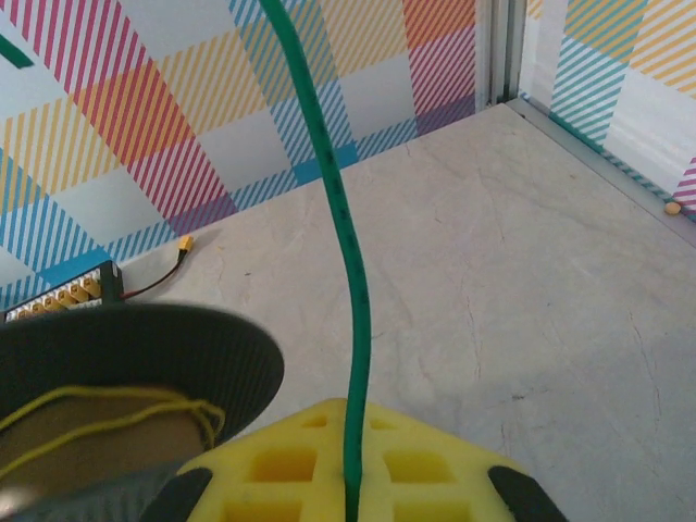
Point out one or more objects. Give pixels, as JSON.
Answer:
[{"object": "spool", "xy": [141, 348]}, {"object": "thin green cable", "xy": [350, 250]}]

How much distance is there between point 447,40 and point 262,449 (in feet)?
1.761

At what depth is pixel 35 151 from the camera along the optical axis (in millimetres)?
434

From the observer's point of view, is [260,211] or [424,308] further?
[260,211]

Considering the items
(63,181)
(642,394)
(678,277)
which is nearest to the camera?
(642,394)

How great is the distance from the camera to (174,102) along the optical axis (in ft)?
1.465

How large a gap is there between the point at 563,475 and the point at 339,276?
22.9 cm

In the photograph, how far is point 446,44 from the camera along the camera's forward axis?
0.501 meters

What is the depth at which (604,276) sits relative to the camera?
0.338 meters

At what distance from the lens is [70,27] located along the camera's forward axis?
0.374 metres

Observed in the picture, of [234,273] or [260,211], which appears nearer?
[234,273]

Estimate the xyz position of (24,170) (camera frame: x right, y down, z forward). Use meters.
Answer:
(-0.333, -0.097, 0.443)

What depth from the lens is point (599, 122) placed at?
0.430 meters

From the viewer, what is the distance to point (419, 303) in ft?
1.186

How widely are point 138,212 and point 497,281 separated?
1.379 feet

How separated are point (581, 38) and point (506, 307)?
28.1cm

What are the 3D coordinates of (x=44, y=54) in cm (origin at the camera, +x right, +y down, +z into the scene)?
(-26.9, -18.7, 38.1)

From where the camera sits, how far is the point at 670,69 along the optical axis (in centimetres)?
33.9
